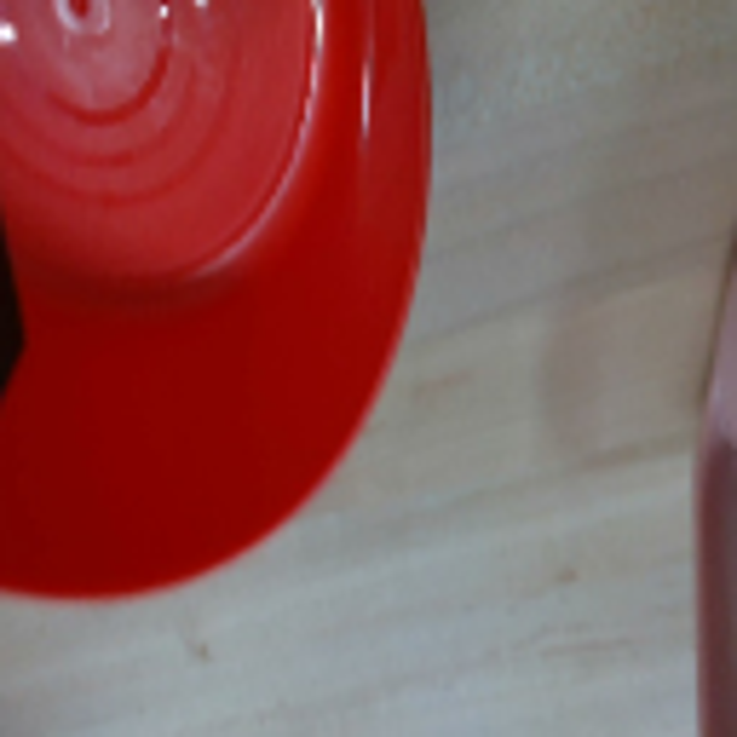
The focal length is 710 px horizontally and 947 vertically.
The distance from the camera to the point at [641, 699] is 9.3 inches.
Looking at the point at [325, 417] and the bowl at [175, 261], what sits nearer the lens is the point at [325, 417].
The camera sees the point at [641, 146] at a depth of 5.9 inches.
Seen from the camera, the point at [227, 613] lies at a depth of 8.2 inches.
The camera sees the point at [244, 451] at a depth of 5.2 inches.
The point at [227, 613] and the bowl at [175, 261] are 3.6 inches apart.
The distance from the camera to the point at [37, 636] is 8.2 inches.
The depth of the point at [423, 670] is 8.9 inches.
